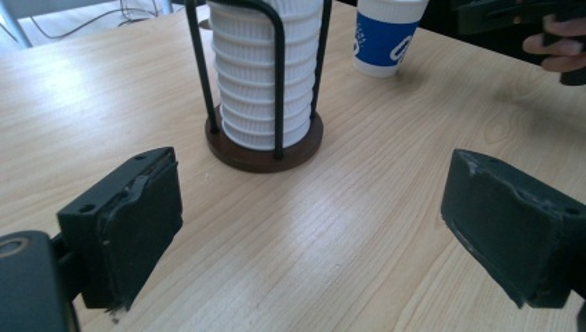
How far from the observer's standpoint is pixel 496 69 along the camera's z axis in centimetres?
40.8

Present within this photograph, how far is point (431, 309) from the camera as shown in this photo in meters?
0.18

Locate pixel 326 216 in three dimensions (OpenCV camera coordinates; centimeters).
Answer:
(2.5, 3.7, 22.0)

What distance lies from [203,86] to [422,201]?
0.19 meters

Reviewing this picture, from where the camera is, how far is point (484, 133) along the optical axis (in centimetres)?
30.3

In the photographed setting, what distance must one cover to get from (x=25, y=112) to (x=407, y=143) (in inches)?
14.39

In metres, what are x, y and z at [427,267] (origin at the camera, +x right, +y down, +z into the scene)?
(0.089, 0.066, 0.196)

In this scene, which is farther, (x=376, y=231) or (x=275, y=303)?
(x=376, y=231)

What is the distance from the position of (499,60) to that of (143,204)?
0.52m

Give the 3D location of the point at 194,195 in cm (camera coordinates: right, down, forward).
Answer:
(-7.5, 2.2, 22.7)

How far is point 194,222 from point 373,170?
150mm

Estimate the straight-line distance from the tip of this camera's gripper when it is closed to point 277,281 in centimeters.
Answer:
10.2

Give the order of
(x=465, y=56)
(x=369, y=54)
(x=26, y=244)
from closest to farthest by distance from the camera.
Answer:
1. (x=26, y=244)
2. (x=369, y=54)
3. (x=465, y=56)

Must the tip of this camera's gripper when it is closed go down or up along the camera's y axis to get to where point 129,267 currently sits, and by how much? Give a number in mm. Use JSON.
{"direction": "down", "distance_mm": 22}

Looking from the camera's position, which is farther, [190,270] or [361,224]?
[361,224]

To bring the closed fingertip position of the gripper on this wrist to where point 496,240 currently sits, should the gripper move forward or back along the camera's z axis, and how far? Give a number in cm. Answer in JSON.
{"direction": "back", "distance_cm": 4.3}

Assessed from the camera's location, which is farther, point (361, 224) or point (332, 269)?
point (361, 224)

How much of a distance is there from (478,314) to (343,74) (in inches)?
11.26

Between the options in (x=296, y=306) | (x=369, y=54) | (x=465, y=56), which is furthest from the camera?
(x=465, y=56)

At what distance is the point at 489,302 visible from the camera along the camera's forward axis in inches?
7.17

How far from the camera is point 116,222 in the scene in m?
0.07

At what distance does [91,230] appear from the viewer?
0.06 meters

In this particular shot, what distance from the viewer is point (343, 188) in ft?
0.79

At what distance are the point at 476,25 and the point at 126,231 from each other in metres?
0.30

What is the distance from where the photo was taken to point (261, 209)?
0.724ft

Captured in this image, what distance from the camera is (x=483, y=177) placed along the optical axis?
0.07m

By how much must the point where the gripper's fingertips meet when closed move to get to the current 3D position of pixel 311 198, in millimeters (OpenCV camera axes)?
(5, 23, 119)
